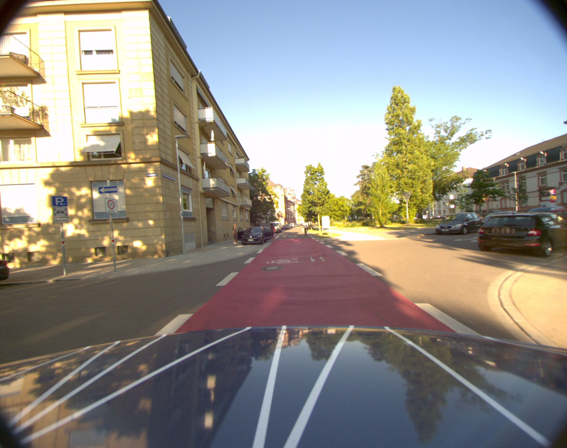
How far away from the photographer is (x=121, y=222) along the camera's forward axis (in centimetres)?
1087

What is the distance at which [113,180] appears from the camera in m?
10.9

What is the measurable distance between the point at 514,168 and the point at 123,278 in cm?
6809

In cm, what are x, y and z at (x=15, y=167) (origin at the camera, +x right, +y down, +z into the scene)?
(-1411, -306, 1045)

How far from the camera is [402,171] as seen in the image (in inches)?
1090

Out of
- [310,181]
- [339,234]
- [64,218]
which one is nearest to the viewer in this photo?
[64,218]

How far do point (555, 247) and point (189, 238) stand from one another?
1717 cm

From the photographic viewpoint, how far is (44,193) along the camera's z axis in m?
10.7

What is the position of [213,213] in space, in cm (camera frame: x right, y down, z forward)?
(-687, -125, 1927)

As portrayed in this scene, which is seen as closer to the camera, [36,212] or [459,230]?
[36,212]

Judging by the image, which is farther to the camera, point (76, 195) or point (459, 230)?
point (459, 230)

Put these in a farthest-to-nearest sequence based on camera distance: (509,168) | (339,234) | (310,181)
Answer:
(509,168) > (310,181) > (339,234)

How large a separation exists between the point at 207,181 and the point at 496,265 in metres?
17.0

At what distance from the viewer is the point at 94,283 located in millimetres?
7236

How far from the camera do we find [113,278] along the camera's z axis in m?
7.84

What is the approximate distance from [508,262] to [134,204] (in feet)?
53.4

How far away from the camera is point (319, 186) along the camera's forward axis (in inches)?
1055

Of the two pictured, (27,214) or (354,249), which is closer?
(354,249)

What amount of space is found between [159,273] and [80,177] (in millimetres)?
7909

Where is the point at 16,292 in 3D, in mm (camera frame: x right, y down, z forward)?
(-9136, 2254, 6777)

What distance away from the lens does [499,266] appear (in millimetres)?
5993

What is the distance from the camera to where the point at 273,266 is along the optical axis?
25.8 ft

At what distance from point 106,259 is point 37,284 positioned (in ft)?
11.1
